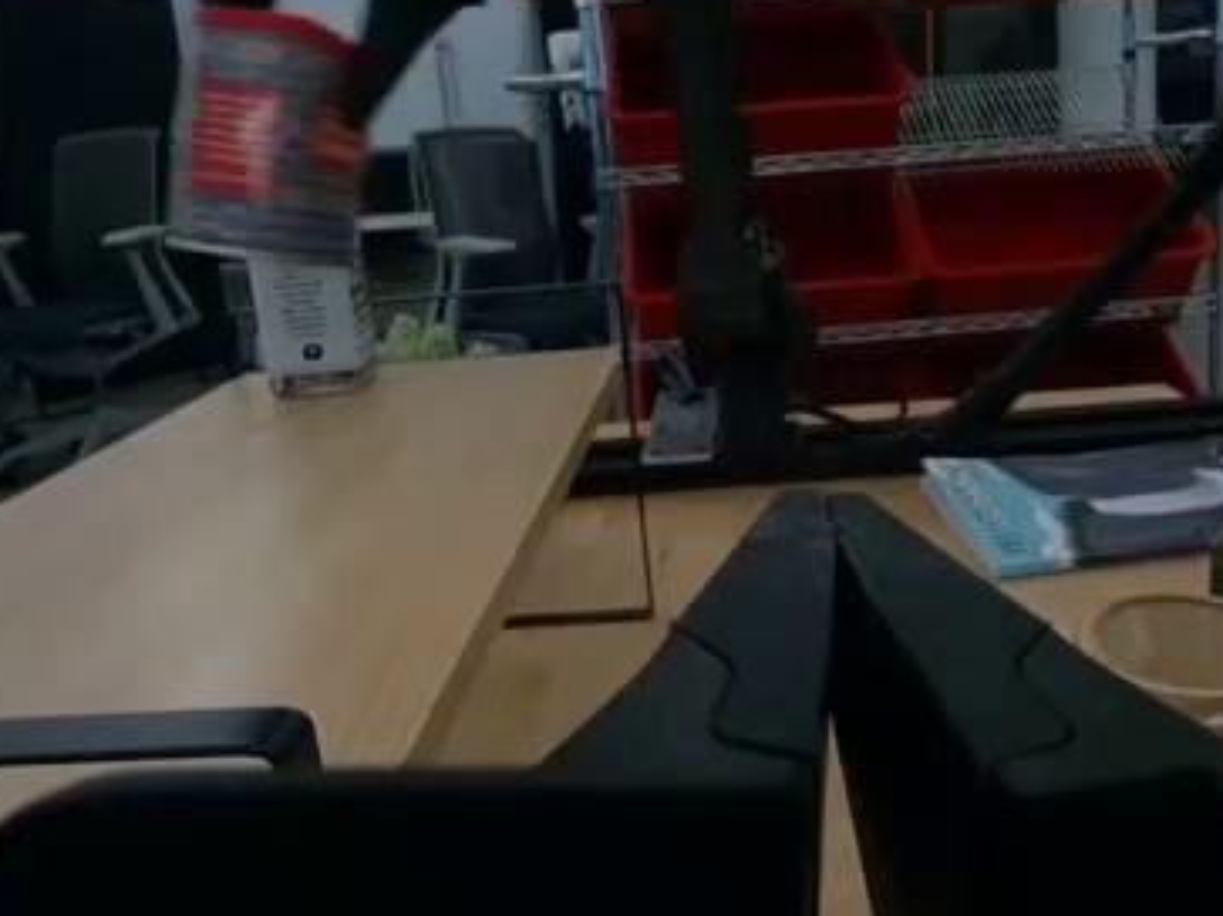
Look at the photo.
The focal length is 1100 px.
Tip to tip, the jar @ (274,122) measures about 3.3 inches.
